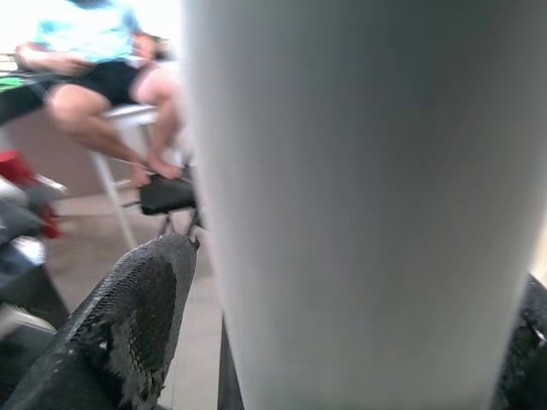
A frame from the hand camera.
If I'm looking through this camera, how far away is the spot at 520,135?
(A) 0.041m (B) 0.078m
A
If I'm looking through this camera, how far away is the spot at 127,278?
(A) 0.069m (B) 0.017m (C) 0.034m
A
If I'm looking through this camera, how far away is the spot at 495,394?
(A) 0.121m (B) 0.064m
B
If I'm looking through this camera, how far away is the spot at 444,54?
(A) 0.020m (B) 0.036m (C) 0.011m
B
